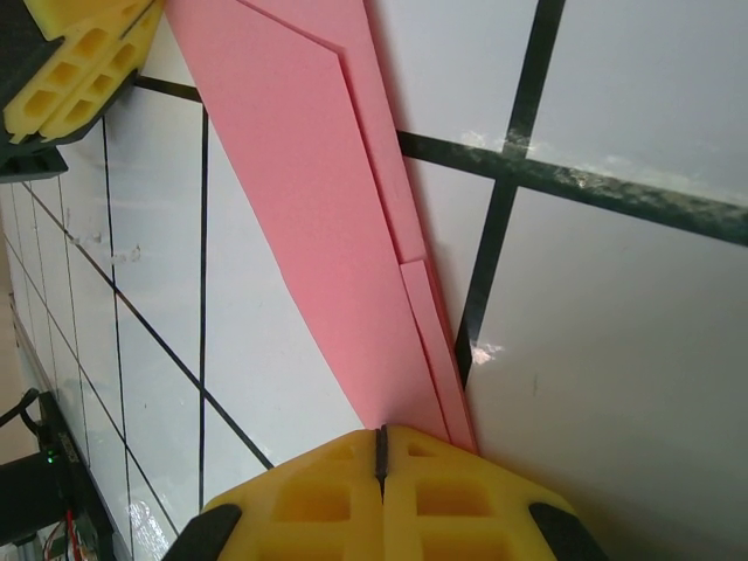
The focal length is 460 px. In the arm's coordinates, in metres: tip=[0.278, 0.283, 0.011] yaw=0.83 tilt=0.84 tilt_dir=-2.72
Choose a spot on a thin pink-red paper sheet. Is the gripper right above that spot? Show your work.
Thin pink-red paper sheet: at (284, 70)
Going straight down, the gripper lands at: (398, 447)
Error right in the image: about -0.026 m
Error up in the image: about 0.079 m
Image right, in the arm's axes = (cos(yaw), sin(yaw)) = (cos(0.83), sin(0.83)) = (0.675, 0.738)
Image up, in the arm's axes = (-sin(yaw), cos(yaw)) = (-0.738, 0.675)
Move = error right * image right + error up * image up = -0.026 * (0.675, 0.738) + 0.079 * (-0.738, 0.675) = (-0.076, 0.034) m
Target = tip + move = (0.278, 0.283) + (-0.076, 0.034) = (0.202, 0.317) m
Length of the move = sqrt((-0.076)^2 + 0.034^2) = 0.083 m
Lined up (within 0.02 m)? 0.083 >= 0.02, so no
